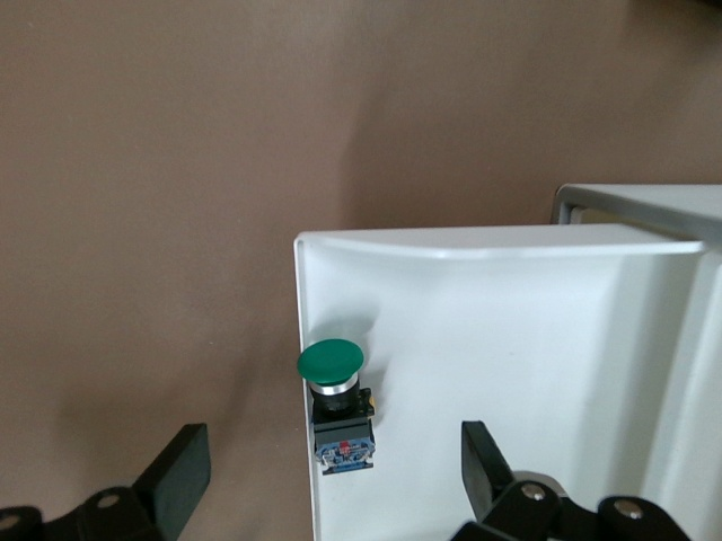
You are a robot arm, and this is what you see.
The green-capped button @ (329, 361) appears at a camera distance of 24.1 cm.
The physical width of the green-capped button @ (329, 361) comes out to 3.6 cm.
